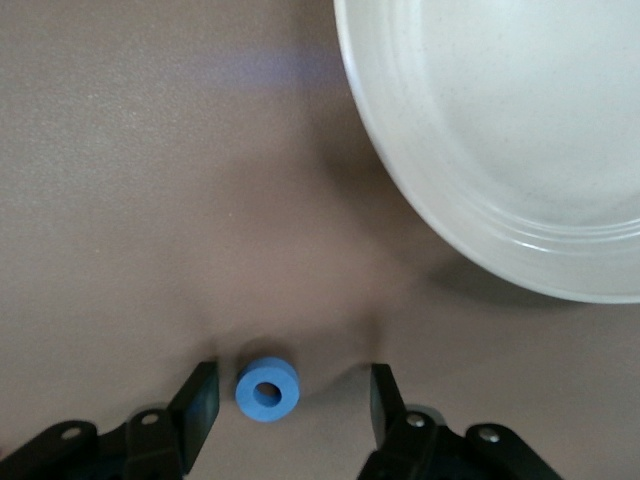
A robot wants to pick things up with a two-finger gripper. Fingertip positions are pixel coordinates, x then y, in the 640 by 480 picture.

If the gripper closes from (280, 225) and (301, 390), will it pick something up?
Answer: No

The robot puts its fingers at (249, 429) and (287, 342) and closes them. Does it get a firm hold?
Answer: Yes

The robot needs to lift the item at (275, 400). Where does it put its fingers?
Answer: [[210, 380], [326, 391]]

